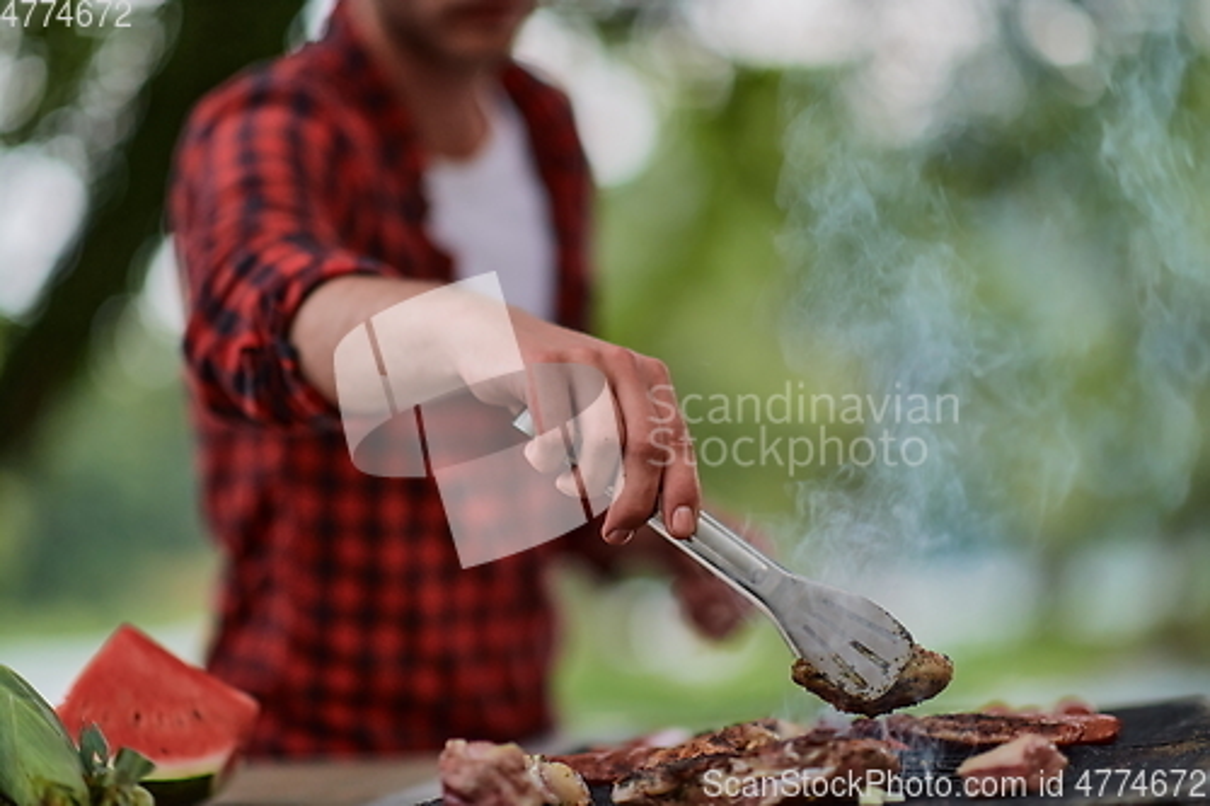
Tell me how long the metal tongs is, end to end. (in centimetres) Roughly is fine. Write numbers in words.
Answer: twenty-three centimetres
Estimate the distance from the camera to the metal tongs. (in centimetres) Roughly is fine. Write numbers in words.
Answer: ninety-two centimetres
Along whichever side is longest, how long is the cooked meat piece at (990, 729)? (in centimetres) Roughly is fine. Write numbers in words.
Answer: fifteen centimetres
